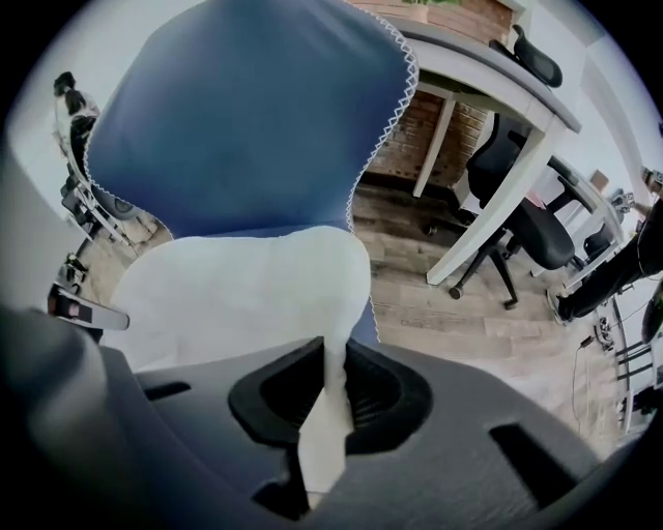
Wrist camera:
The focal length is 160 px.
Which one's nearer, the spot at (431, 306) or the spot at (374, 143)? spot at (374, 143)
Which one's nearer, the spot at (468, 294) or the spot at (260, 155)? spot at (260, 155)
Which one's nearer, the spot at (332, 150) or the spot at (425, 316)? spot at (332, 150)
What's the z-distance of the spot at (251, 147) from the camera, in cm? 15.9
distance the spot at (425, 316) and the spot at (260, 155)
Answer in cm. 72.2
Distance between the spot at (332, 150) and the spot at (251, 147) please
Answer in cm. 10.4
